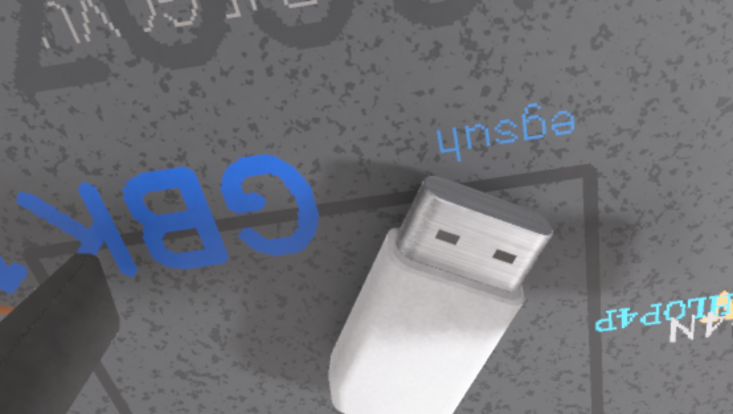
<question>Estimate how far the plug at pixel <434, 304> lies from the spot at <246, 259> in the physical scene. Measure in centimetres. No need to be exact. Number only.</question>
<answer>3</answer>
<question>Please tell me the depth of the spot at <568, 326> as seen from the camera. Measure in centimetres. No need to be exact. Number only.</question>
<answer>12</answer>
<question>In three-dimensional space, how far apart are the spot at <688, 229> and the spot at <574, 188>? Measure in centimetres. No need to be exact. Number only.</question>
<answer>2</answer>
<question>Using depth, how far is the spot at <568, 326> from the spot at <282, 82>? Measure in centimetres. No need to be exact. Number only.</question>
<answer>7</answer>
<question>depth from camera for the plug at pixel <434, 304>
Measure in centimetres. No need to be exact. Number only.</question>
<answer>10</answer>
<question>Taking depth into account, what's the distance between the spot at <289, 7> and the spot at <109, 360>? Measure in centimetres. No need to be exact. Number only.</question>
<answer>7</answer>
